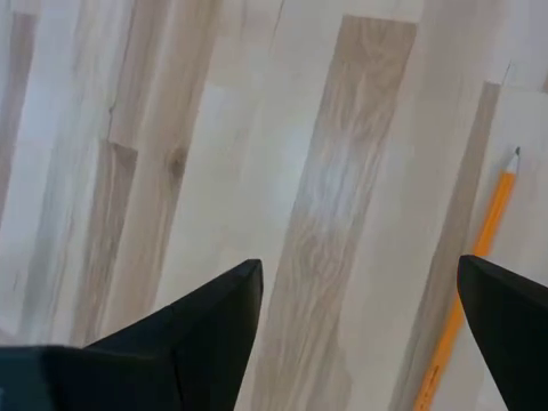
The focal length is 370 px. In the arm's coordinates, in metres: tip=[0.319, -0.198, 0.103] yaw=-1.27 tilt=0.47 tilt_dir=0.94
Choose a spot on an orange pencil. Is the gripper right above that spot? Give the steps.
Orange pencil: at (442, 353)
Spot straight below the gripper: (396, 246)
Error right in the image ≈ 0.025 m
Error up in the image ≈ -0.059 m
Image right, in the arm's axes = (cos(yaw), sin(yaw)) = (cos(-1.27), sin(-1.27)) = (0.296, -0.955)
Image up, in the arm's axes = (-sin(yaw), cos(yaw)) = (0.955, 0.296)
Move = error right · image right + error up · image up = 0.025 · (0.296, -0.955) + (-0.059) · (0.955, 0.296) = (-0.049, -0.041) m
Target = tip + move = (0.319, -0.198) + (-0.049, -0.041) = (0.270, -0.239) m
Distance to move = √((-0.049)² + (-0.041)²) = 0.064 m
Lined up (within 0.02 m)? 0.064 ≥ 0.02, so no
